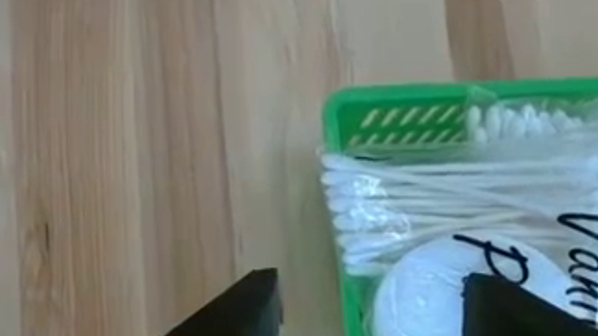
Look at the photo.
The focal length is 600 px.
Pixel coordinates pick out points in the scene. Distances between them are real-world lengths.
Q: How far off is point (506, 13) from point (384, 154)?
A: approximately 0.131 meters
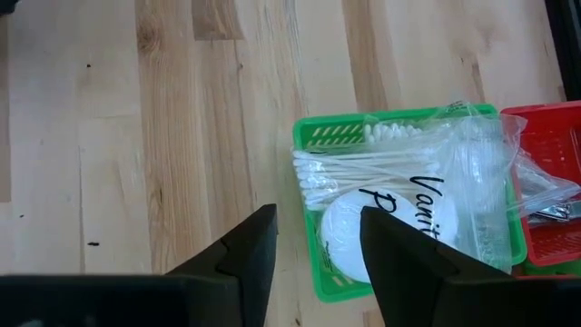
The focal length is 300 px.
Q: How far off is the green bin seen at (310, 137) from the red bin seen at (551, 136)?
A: approximately 0.258 meters
